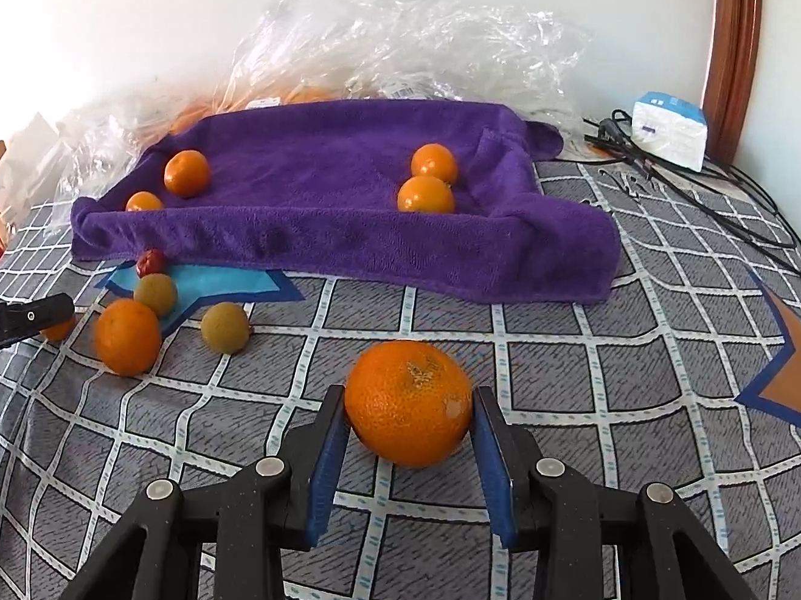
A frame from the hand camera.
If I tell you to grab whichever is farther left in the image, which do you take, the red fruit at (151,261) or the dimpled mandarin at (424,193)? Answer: the red fruit
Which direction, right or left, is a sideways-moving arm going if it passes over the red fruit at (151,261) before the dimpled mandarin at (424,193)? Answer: right
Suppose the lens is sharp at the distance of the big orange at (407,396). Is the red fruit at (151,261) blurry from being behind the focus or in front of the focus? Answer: behind the focus
